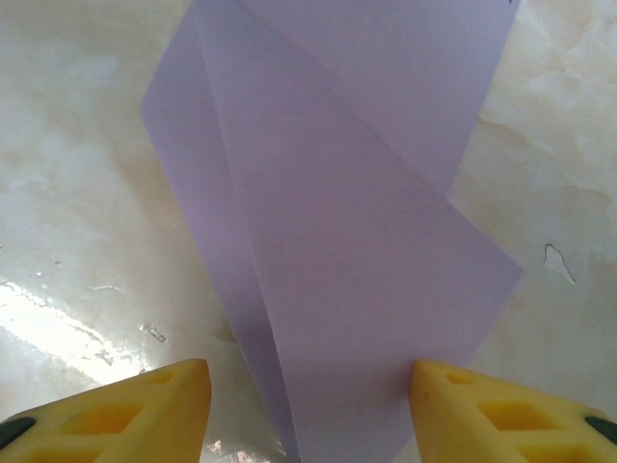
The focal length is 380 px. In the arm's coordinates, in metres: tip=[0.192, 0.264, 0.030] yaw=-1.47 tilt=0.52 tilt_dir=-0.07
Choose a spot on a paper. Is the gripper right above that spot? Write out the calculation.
Paper: pixel (331, 245)
Where the gripper would land: (303, 356)
Error right in the picture ≈ 0.008 m
Error up in the picture ≈ 0.034 m
Picture right, in the arm's axes = (cos(yaw), sin(yaw)) = (cos(-1.47), sin(-1.47)) = (0.101, -0.995)
Picture up, in the arm's axes = (-sin(yaw), cos(yaw)) = (0.995, 0.101)
Move = error right * picture right + error up * picture up = 0.008 * (0.101, -0.995) + 0.034 * (0.995, 0.101) = (0.035, -0.005) m
Target = tip + move = (0.192, 0.264) + (0.035, -0.005) = (0.227, 0.259) m
Distance to move = sqrt(0.035^2 + (-0.005)^2) = 0.035 m
Lined up (within 0.02 m)? 0.035 >= 0.02, so no
